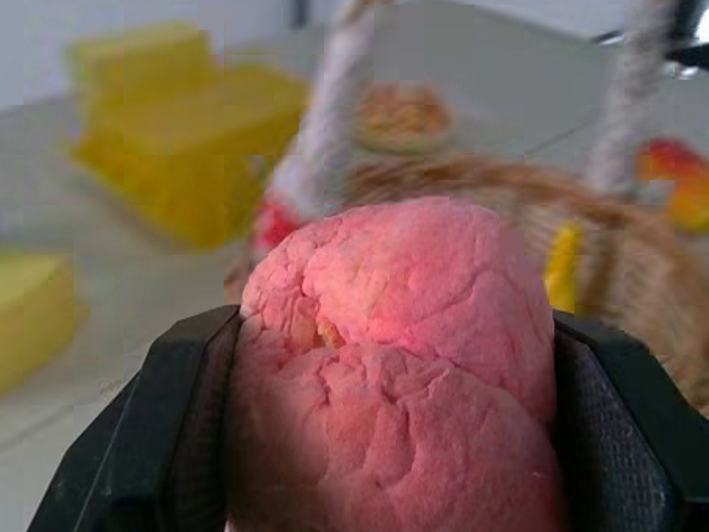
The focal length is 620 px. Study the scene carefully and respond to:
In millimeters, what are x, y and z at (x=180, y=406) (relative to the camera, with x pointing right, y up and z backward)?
(-19, -16, -67)

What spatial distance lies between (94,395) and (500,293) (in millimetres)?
295

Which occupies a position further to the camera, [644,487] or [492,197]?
[492,197]

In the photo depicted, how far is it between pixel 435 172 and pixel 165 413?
27.1cm

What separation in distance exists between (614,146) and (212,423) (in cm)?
25.3

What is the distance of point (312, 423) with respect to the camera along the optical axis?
72 mm

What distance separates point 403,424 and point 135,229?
0.401 metres

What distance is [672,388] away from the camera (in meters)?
0.070

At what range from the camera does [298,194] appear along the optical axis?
0.544 feet

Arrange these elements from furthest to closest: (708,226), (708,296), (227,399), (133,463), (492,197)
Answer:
(708,226), (492,197), (708,296), (227,399), (133,463)

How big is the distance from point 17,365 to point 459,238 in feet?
1.018

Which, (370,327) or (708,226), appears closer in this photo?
(370,327)

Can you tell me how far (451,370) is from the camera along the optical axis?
7.4 centimetres

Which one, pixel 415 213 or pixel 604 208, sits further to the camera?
pixel 604 208

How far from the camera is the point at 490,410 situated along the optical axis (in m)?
0.072

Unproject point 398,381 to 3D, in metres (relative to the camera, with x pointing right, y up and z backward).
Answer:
(0.005, -0.014, -0.073)

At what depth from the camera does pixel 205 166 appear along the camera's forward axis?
15.65 inches

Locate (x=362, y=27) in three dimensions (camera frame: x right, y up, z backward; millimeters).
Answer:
(2, 58, -152)

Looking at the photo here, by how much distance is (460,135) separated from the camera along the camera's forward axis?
1.890 feet

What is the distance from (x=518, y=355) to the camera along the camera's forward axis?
0.080 metres

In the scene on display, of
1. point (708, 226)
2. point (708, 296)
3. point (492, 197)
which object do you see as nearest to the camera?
point (708, 296)

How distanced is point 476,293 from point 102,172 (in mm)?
375

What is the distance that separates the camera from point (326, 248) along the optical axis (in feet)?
0.305
